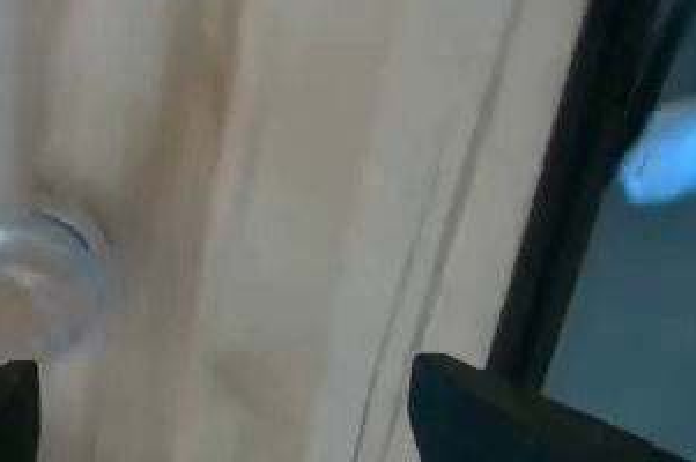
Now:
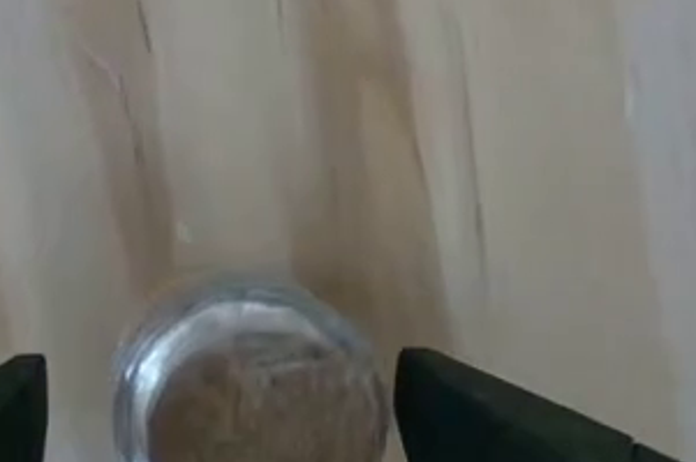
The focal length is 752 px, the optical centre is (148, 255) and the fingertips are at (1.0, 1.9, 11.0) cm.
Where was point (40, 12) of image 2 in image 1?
out of view
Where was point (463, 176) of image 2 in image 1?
[244, 165]
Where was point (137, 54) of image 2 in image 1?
[56, 16]
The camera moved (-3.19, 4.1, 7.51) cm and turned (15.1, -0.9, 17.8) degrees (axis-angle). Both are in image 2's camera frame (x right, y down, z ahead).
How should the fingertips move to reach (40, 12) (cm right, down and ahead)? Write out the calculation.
Match in image 1: out of view, so can't triangulate
Depth by eye ≈ 15.2 cm
Right of the camera = (x - centre x) × depth / focal length = (40 - 148) × 15.2 / 752 = -2.2 cm
Down from the camera = (y - centre y) × depth / focal length = (12 - 255) × 15.2 / 752 = -4.9 cm
Offset = (right, down, depth) - fingertips = (-2.2, -4.9, 15.2) - (1.0, 1.9, 11.0) = (-3.2, -6.8, 4.2) cm
If I closed now, would that point be between the fingertips? no
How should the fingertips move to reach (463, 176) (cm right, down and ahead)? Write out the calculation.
Match in image 1: (244, 165)
Lens distortion: small
Corrected for the turn = (244, 165) rotated by (-15.1, 0.9, -17.8) degrees = (254, 334)
Disparity in x = 254 - 463 = -209 px
Pixels from centre = 254 - 148 = 106 px
Depth = (focal length × move right - pixels from centre × move ahead) / disparity = (752 × (-3.19) - 106 × 7.51) / (-209) = (-2398.88 - 796.06) / (-209) = -3194.94 / (-209) = 15.3 cm
Right of the camera = (x - centre x) × depth / focal length = (463 - 148) × 15.3 / 752 = 6.4 cm
Down from the camera = (y - centre y) × depth / focal length = (176 - 255) × 15.3 / 752 = -1.6 cm
Offset = (right, down, depth) - fingertips = (6.4, -1.6, 15.3) - (1.0, 1.9, 11.0) = (5.4, -3.5, 4.3) cm
If I closed now, would that point be between the fingertips? no
